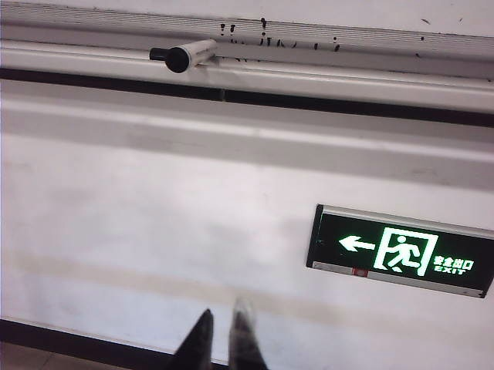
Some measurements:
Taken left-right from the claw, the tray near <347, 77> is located 3.3 inches right.
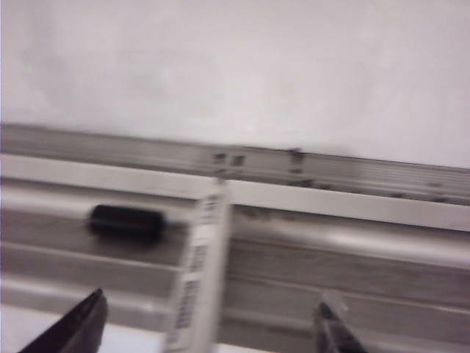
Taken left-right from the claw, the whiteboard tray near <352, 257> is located 2.4 inches right.
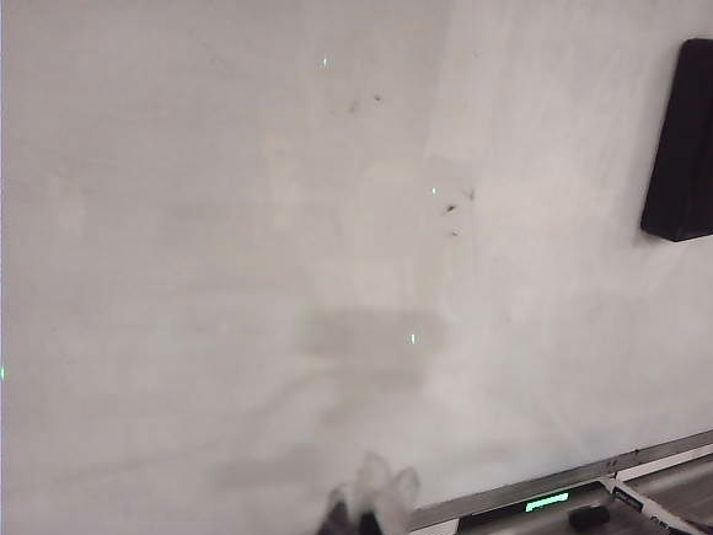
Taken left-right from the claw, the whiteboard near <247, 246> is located 2.3 inches left.
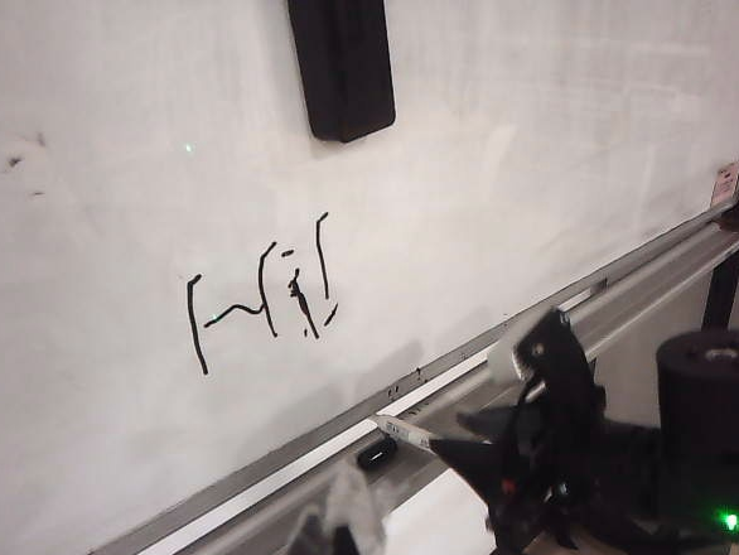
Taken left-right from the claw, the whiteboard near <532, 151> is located 5.7 inches right.
